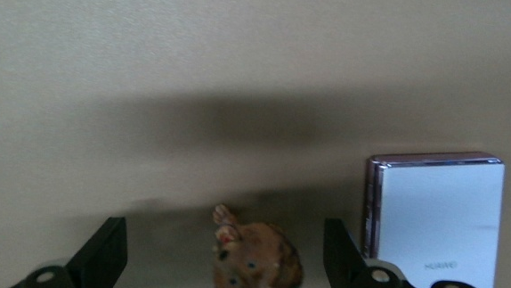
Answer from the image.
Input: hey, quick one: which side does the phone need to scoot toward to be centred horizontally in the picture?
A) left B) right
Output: A)
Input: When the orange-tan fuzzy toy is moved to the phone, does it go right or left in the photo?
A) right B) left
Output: A)
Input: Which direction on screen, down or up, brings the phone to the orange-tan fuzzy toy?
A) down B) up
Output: A)
